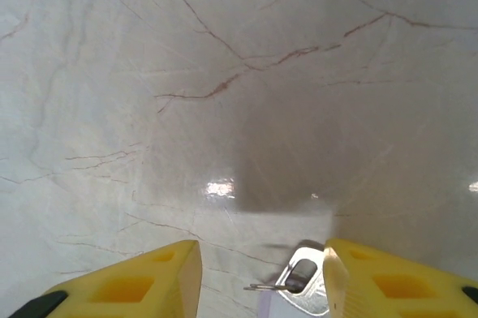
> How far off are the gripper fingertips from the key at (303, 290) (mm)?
28 mm
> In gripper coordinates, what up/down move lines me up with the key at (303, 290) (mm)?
22 mm down
